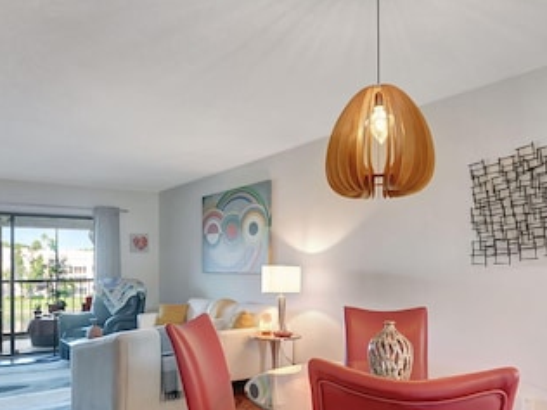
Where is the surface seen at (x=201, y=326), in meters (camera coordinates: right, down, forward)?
(-0.34, 0.58, 2.33)

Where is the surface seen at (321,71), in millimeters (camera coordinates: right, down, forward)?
(285, -810, 3254)

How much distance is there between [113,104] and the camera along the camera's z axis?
375cm

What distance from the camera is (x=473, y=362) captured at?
3451 millimetres

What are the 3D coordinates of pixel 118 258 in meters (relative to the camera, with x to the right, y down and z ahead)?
(-2.35, 0.83, 7.47)

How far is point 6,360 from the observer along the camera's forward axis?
633cm

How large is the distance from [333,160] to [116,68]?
5.18 ft

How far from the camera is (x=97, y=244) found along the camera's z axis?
7.31 m

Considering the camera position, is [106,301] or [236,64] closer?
[236,64]

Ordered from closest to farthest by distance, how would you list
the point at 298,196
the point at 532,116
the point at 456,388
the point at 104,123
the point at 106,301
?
the point at 456,388
the point at 532,116
the point at 104,123
the point at 298,196
the point at 106,301

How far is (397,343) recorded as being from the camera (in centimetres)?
202

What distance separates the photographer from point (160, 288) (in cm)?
787

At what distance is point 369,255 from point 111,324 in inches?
132

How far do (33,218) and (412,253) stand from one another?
220 inches

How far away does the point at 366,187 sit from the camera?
226 centimetres

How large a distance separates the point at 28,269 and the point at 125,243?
4.73ft

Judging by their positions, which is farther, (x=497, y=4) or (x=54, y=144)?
(x=54, y=144)

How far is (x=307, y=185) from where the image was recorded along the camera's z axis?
16.5 ft

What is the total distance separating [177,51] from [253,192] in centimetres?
295

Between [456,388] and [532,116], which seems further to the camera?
[532,116]

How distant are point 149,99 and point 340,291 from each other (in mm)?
2311

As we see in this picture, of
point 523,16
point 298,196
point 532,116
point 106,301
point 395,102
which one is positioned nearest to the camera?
point 395,102

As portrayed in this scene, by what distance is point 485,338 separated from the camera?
11.2 feet
